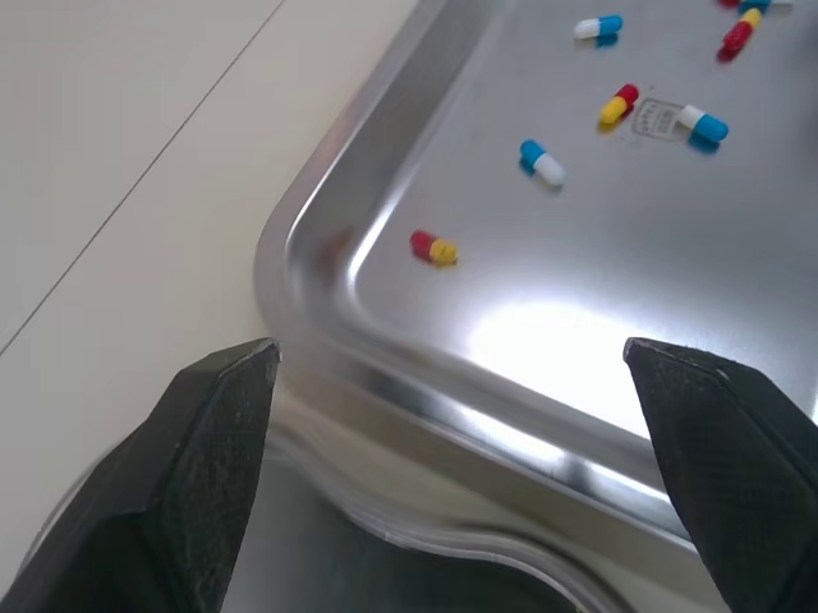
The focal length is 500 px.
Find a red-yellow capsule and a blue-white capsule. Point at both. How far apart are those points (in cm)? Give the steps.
Red-yellow capsule: at (430, 248), depth ≈ 17.7 cm
Blue-white capsule: at (603, 26), depth ≈ 21.1 cm
Offset in the image plane ≈ 12.4 cm
Depth offset = 21.1 - 17.7 = 3.4 cm
Total distance = sqrt(offset in the image plane^2 + depth offset^2) = sqrt(12.4^2 + 3.4^2) = 12.9 cm
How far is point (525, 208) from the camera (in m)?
0.183
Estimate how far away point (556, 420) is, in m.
0.147
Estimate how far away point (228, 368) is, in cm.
7.9
